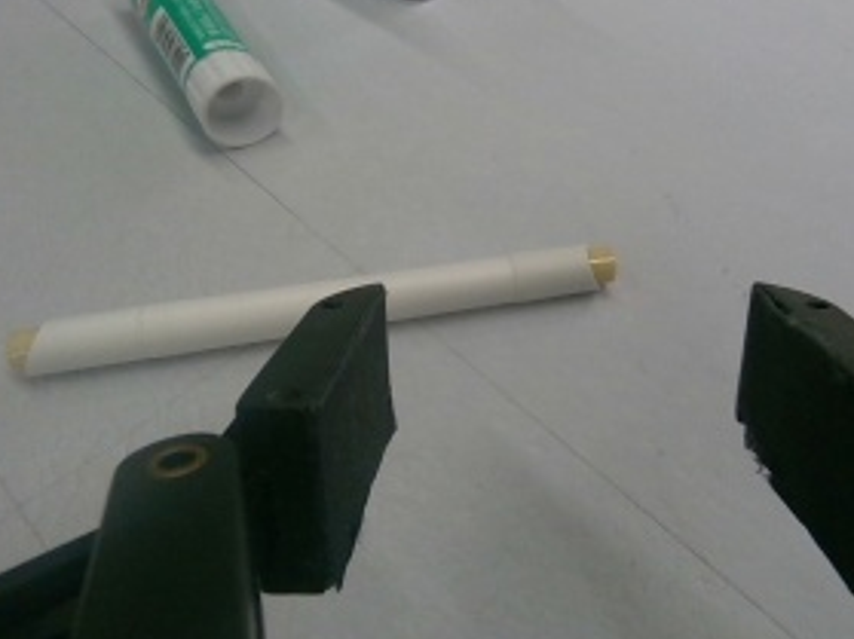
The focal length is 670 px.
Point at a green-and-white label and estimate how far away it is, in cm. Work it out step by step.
Location: (185, 22)
Opposite edges: (154, 38), (210, 0)
Size in the image = √((210 - 154)² + (38 - 0)²) = 68 px
True size ≈ 2.1 cm
Depth = focal length × true size / size in the image = 670 × 2.1 / 68 = 20.7 cm
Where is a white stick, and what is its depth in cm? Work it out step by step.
Location: (142, 334)
Opposite edges: (9, 352), (614, 263)
Size in the image = √((614 - 9)² + (352 - 263)²) = 612 px
True size ≈ 14.5 cm
Depth = focal length × true size / size in the image = 670 × 14.5 / 612 = 15.9 cm
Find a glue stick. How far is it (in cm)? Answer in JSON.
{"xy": [221, 74], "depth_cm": 19.1}
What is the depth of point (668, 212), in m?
0.205
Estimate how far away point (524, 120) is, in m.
0.226
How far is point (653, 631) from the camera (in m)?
0.134
